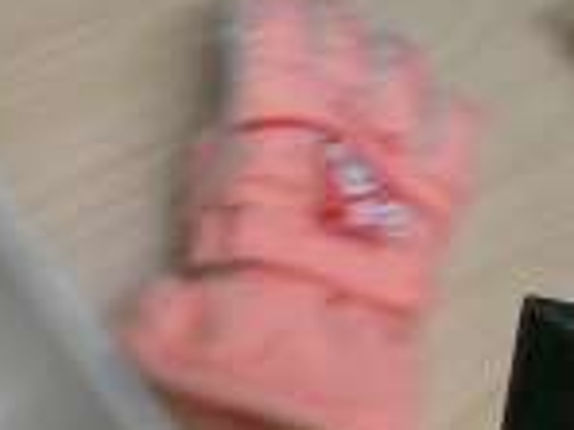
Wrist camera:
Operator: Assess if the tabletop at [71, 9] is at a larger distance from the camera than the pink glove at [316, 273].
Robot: yes
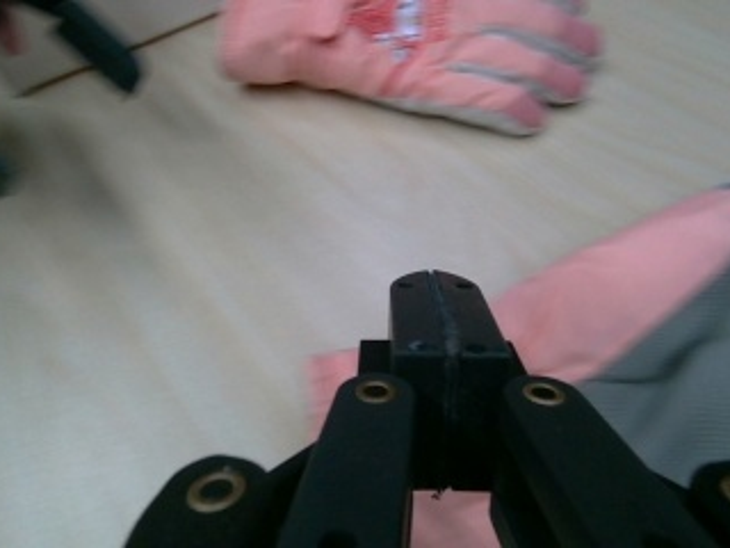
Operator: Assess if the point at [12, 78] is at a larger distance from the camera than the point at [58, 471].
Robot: yes
